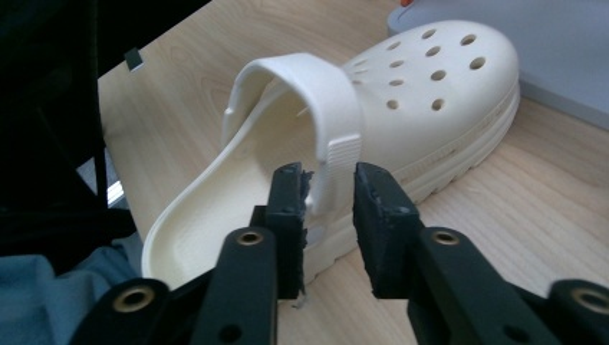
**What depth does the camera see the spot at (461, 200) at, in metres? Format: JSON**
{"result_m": 0.198}

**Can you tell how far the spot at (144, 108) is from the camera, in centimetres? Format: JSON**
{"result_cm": 35.1}

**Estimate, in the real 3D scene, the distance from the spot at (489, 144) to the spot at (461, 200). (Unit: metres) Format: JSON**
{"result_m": 0.040}

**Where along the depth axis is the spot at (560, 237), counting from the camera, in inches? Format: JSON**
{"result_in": 6.8}

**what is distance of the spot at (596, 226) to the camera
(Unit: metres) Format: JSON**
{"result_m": 0.170}

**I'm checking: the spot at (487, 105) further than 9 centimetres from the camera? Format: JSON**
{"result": true}

